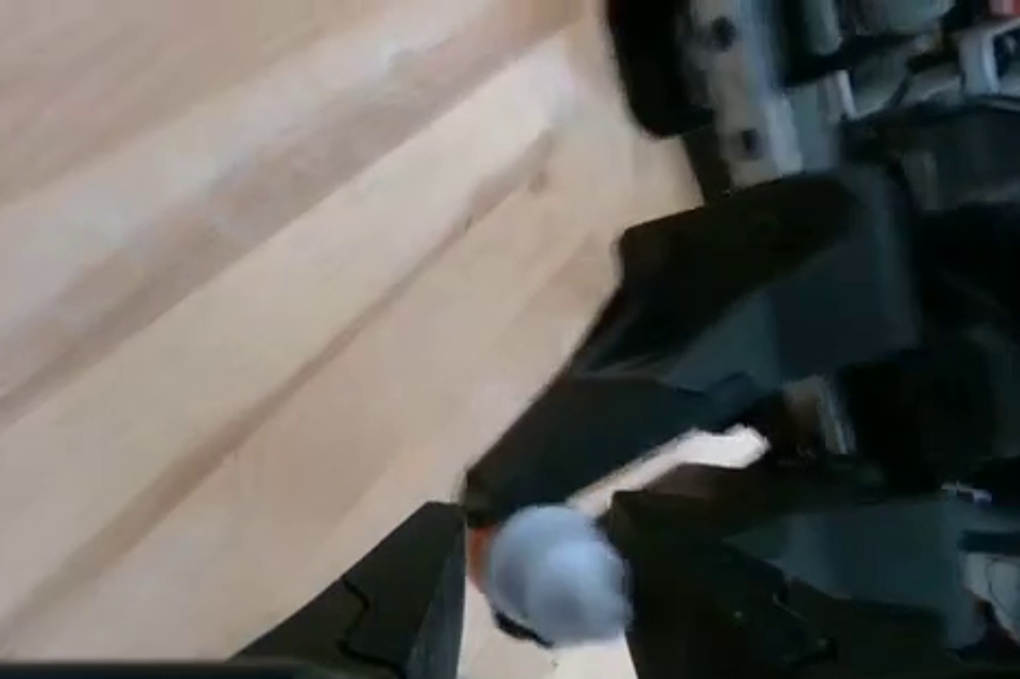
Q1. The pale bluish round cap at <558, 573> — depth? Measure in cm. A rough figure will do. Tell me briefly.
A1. The camera is 9 cm from the pale bluish round cap at <558, 573>.

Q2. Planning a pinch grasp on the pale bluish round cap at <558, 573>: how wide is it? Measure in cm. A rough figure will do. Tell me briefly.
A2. Close to 2 cm.

